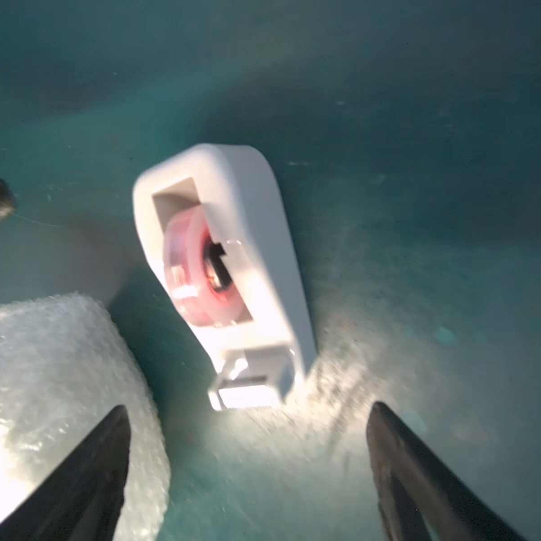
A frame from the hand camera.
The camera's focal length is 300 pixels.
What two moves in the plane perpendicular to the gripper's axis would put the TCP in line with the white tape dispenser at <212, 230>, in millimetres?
left: 13 millimetres; up: 40 millimetres
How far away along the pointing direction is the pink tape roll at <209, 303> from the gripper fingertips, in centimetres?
5.1 centimetres
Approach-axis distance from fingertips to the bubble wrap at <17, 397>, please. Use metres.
0.042 metres
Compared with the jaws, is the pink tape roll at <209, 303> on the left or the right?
left
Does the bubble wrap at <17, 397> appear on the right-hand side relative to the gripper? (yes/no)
no
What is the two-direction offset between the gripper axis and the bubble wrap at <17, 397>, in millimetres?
left: 110 millimetres; down: 34 millimetres
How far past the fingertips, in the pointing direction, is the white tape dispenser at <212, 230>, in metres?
0.062 metres
